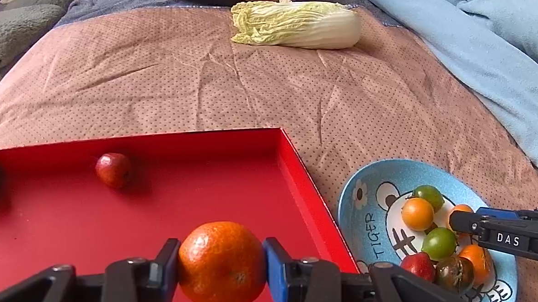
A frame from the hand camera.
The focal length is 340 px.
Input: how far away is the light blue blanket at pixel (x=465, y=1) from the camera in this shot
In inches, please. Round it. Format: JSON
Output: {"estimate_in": 22}
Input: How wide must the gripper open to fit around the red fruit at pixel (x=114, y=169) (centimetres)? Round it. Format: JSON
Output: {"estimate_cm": 3}
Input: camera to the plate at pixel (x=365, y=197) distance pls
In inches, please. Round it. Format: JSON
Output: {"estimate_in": 12}
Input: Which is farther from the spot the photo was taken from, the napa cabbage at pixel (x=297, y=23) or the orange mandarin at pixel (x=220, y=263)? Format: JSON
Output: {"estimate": "napa cabbage"}
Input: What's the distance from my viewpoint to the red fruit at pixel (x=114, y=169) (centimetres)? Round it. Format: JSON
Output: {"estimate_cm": 27}
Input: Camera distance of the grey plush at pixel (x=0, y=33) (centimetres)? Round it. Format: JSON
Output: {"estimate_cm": 68}
